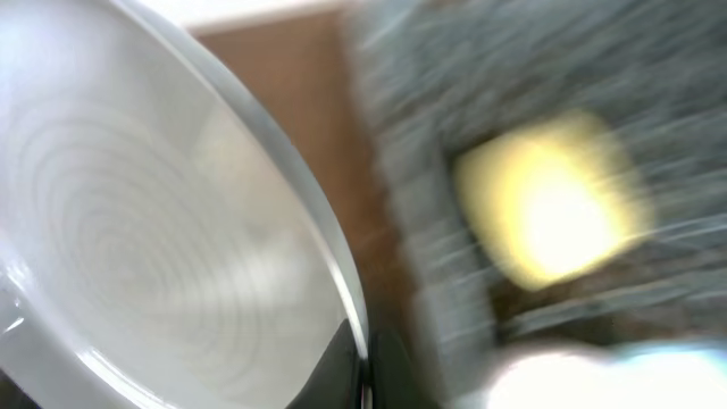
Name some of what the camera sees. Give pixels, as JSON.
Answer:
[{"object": "rack", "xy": [511, 68]}, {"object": "yellow bowl", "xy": [557, 216]}, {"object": "plate", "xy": [148, 227]}]

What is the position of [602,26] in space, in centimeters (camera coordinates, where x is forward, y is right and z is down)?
(35.2, 23.4, -17.0)

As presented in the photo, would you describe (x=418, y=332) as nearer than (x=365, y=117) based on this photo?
Yes

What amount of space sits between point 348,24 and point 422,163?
0.239 meters

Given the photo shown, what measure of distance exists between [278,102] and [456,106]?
20.6 centimetres

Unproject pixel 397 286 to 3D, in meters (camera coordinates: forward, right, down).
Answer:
(0.327, 0.033, 0.074)

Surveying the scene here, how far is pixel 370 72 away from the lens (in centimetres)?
43.8

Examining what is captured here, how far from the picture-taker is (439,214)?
343 mm

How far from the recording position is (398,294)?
1.064ft

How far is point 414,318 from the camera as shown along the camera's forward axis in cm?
31.4

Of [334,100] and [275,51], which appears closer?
[334,100]

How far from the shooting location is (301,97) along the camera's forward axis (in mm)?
440

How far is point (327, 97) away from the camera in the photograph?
0.434 meters

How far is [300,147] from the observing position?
409 millimetres

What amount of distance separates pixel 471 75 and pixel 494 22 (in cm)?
6.2

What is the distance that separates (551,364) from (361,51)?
0.393 m

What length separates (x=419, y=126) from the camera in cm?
38.4

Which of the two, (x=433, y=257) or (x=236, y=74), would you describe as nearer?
(x=433, y=257)
